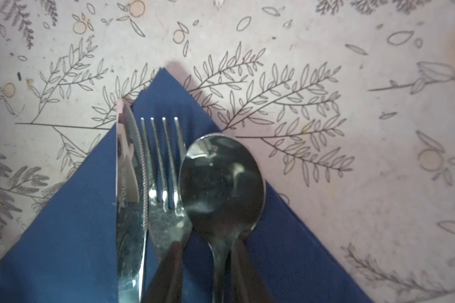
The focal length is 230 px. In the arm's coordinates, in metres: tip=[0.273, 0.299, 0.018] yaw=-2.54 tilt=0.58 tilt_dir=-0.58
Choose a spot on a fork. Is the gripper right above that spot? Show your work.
Fork: at (168, 222)
Going straight down, the gripper lands at: (205, 252)
Offset right in the image ≈ -0.016 m
Offset up in the image ≈ 0.011 m
Image right, in the arm's axes = (cos(yaw), sin(yaw)) = (cos(-2.54), sin(-2.54)) = (-0.824, -0.566)
Image up, in the arm's axes = (-sin(yaw), cos(yaw)) = (0.566, -0.824)
Move = offset right × image right + offset up × image up = -0.016 × (-0.824, -0.566) + 0.011 × (0.566, -0.824) = (0.019, 0.000) m
Goal = tip + move = (0.273, 0.299) + (0.019, 0.000) = (0.292, 0.299) m
Distance to move = √(0.019² + 0.000²) = 0.019 m
Lined up (within 0.02 m)? 0.019 < 0.02, so yes
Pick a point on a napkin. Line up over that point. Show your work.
Napkin: at (48, 288)
Going straight down, the gripper lands at: (205, 252)
Offset right in the image ≈ -0.084 m
Offset up in the image ≈ -0.026 m
Image right, in the arm's axes = (cos(yaw), sin(yaw)) = (cos(-2.54), sin(-2.54)) = (-0.824, -0.566)
Image up, in the arm's axes = (-sin(yaw), cos(yaw)) = (0.566, -0.824)
Move = offset right × image right + offset up × image up = -0.084 × (-0.824, -0.566) + (-0.026) × (0.566, -0.824) = (0.054, 0.069) m
Goal = tip + move = (0.273, 0.299) + (0.054, 0.069) = (0.327, 0.368) m
Distance to move = √(0.054² + 0.069²) = 0.088 m
Lined up before moving (within 0.02 m)? 0.088 ≥ 0.02, so no
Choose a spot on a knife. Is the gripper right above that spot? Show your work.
Knife: at (130, 155)
Going straight down, the gripper lands at: (205, 252)
Offset right in the image ≈ -0.035 m
Offset up in the image ≈ 0.039 m
Image right, in the arm's axes = (cos(yaw), sin(yaw)) = (cos(-2.54), sin(-2.54)) = (-0.824, -0.566)
Image up, in the arm's axes = (-sin(yaw), cos(yaw)) = (0.566, -0.824)
Move = offset right × image right + offset up × image up = -0.035 × (-0.824, -0.566) + 0.039 × (0.566, -0.824) = (0.051, -0.012) m
Goal = tip + move = (0.273, 0.299) + (0.051, -0.012) = (0.324, 0.287) m
Distance to move = √(0.051² + (-0.012)²) = 0.052 m
Lined up (within 0.02 m)? 0.052 ≥ 0.02, so no
